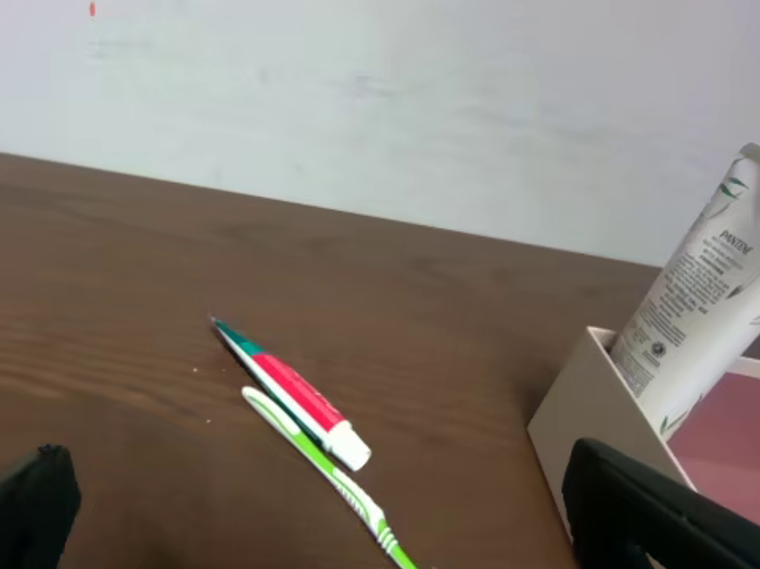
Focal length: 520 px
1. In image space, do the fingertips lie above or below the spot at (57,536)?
Above
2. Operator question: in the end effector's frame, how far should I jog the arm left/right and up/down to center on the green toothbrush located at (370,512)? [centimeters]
Right: 3.3 cm, down: 15.7 cm
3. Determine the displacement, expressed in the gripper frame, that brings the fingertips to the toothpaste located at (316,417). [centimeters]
Right: 0.5 cm, down: 13.6 cm, forward: 17.4 cm
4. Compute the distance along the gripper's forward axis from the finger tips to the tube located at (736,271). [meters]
About 0.155 m
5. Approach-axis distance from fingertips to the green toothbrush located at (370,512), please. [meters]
About 0.122 m
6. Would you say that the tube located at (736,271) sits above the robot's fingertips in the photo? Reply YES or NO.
YES
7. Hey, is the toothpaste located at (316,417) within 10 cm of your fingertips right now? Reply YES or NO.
NO
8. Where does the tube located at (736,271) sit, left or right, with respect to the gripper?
Right
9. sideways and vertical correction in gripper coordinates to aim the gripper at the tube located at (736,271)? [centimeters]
Right: 20.8 cm, down: 3.0 cm
